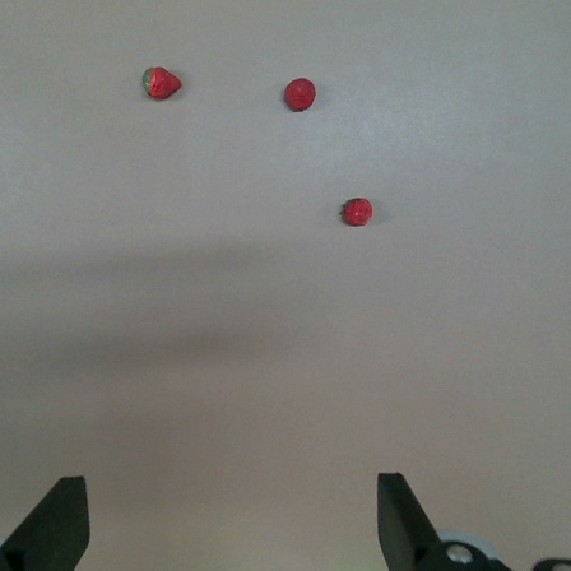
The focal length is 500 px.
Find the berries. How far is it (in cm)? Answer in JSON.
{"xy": [301, 94], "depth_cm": 51.8}
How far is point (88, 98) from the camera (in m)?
0.544
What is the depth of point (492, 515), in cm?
65.0
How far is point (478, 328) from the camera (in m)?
0.587
